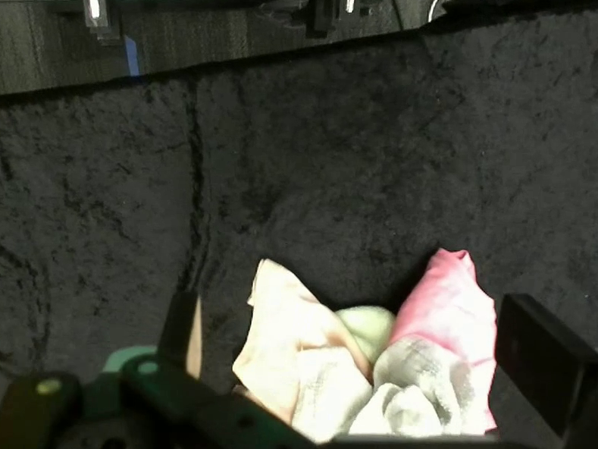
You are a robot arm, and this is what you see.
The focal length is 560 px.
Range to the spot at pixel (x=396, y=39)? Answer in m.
0.552 meters

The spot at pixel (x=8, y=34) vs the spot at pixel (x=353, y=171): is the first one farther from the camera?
yes

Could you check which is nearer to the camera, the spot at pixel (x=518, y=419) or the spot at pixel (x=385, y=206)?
the spot at pixel (x=385, y=206)

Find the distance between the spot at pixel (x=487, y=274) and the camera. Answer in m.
0.631 meters

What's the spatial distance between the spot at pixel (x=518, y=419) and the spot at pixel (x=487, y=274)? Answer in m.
0.201 meters

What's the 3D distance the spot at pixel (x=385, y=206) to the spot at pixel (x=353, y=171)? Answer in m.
0.051 meters

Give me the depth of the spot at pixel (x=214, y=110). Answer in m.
0.530 meters

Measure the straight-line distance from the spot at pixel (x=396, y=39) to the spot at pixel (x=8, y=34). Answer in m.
1.179 meters

